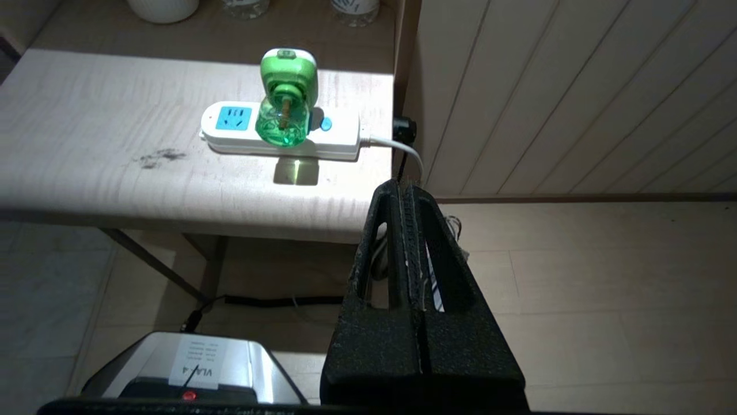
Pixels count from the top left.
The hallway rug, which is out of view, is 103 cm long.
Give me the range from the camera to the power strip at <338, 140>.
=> The distance from the camera to the power strip at <338, 140> is 38.1 centimeters.
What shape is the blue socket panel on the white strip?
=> Roughly square
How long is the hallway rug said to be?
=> The hallway rug is said to be 103 cm long.
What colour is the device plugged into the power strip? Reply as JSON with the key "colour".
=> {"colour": "green"}
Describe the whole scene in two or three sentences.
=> A black gripper points towards a pale wooden surface, where a white power strip holds a green plug-in device with a see-through container. Below, a silver and black device with a printed label sits near some dark cables above a light floor. A panelled wall fills the upper right.
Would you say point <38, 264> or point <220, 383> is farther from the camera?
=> For point <38, 264> versus point <220, 383>, the deeper object is point <38, 264>.
